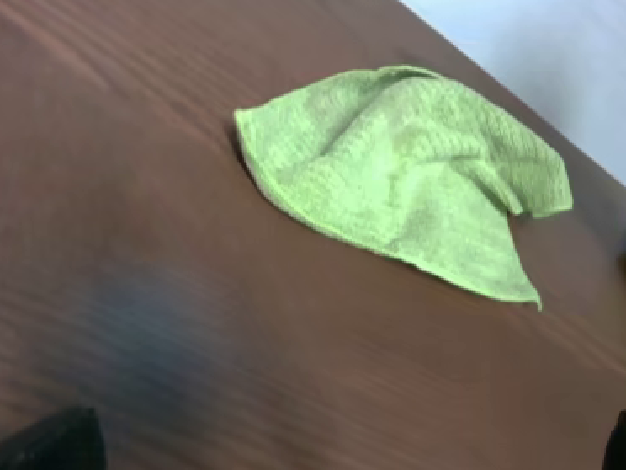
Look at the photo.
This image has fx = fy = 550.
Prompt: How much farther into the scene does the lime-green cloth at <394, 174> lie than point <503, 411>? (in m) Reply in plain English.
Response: Looks like 0.054 m.

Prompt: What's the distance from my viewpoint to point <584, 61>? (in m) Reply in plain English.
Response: Roughly 0.645 m from the viewpoint.

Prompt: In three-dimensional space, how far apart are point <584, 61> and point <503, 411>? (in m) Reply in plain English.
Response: I'd say 0.484 m.

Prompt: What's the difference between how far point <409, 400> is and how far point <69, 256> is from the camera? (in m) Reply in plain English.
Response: Point <409, 400> is farther by 0.070 m.

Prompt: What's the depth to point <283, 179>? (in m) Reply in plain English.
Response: Maybe 0.335 m.

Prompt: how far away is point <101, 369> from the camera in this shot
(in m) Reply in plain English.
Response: It's roughly 0.226 m from the lens.

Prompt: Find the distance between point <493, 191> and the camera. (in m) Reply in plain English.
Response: About 0.474 m.

